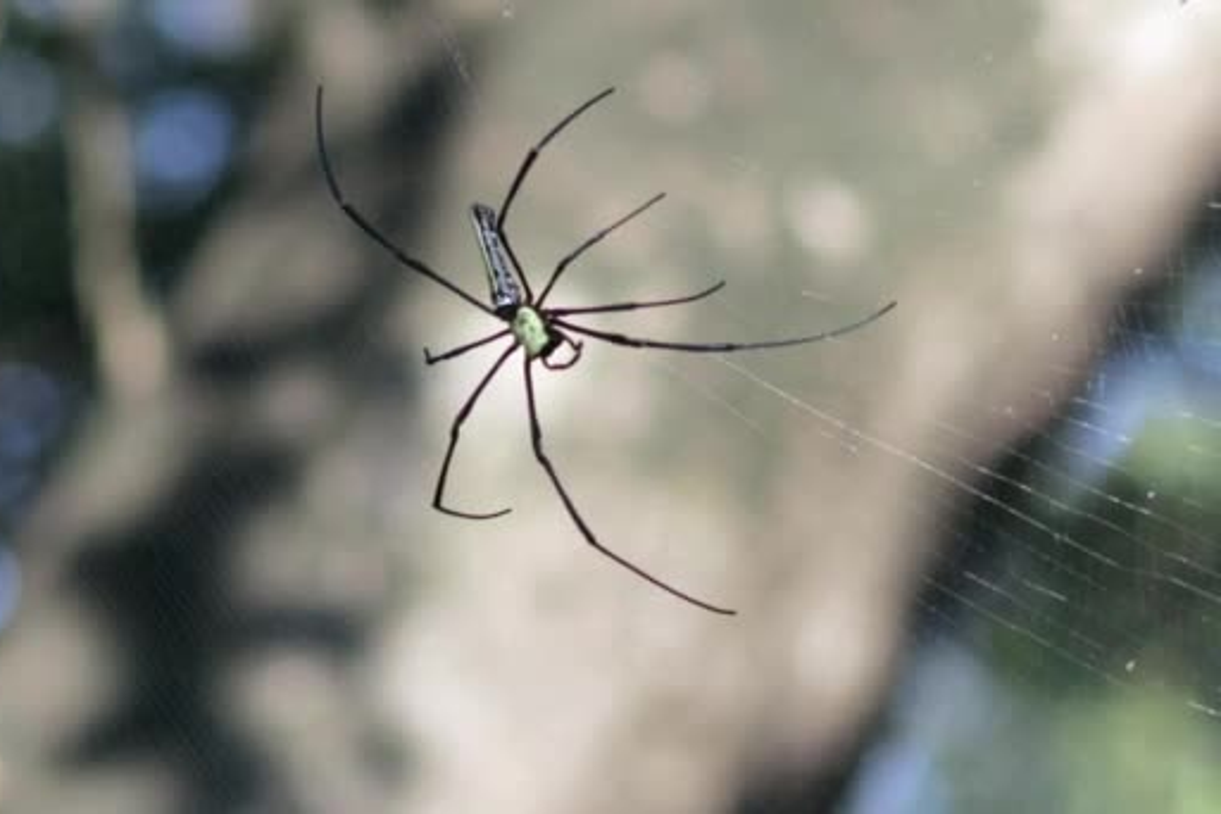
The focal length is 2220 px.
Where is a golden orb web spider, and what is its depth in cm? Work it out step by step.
Location: (546, 324)
Opposite edges: (317, 86), (731, 610)
Span in the image = sqrt((731 - 317)**2 + (610 - 86)**2) = 668 px
Real span ~ 14.0 cm
Distance = focal length * real span / span in the image = 2220 * 14.0 / 668 = 46.5 cm
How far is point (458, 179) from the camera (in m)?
0.52
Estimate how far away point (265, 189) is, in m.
0.56
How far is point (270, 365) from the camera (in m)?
0.53
